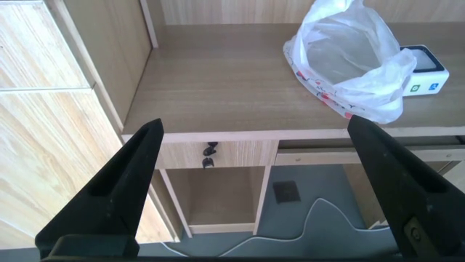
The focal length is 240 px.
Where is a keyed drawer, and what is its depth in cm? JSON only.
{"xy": [237, 153], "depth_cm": 54.0}
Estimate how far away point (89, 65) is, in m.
0.363
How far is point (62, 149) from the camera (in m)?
0.480
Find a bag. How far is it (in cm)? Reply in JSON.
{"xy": [352, 68], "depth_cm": 59.8}
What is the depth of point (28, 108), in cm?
39.8
